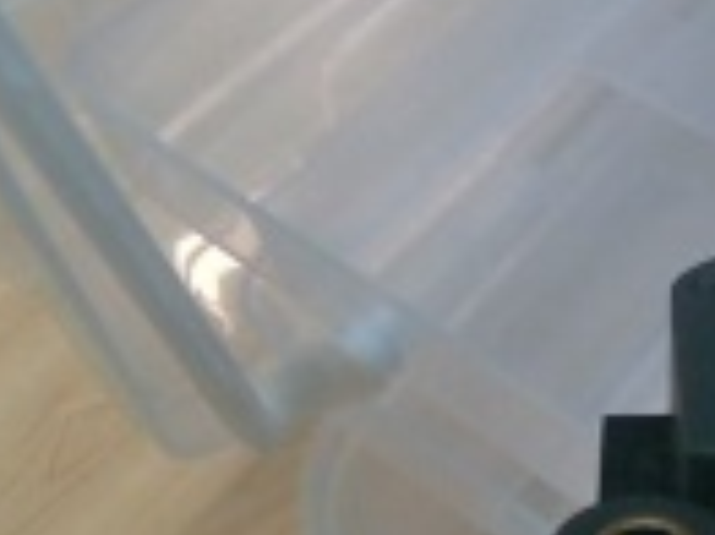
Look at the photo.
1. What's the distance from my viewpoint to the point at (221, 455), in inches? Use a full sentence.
The depth of the point at (221, 455) is 14.4 in.
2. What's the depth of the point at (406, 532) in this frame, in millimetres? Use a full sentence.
The z-distance from the camera to the point at (406, 532) is 339 mm.
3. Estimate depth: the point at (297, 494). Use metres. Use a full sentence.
The camera is separated from the point at (297, 494) by 0.354 m.
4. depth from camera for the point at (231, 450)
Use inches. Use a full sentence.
The depth of the point at (231, 450) is 14.4 in.
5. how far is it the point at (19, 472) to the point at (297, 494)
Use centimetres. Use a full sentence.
The straight-line distance between the point at (19, 472) and the point at (297, 494) is 8.3 cm.
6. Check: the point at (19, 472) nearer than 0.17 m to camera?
no
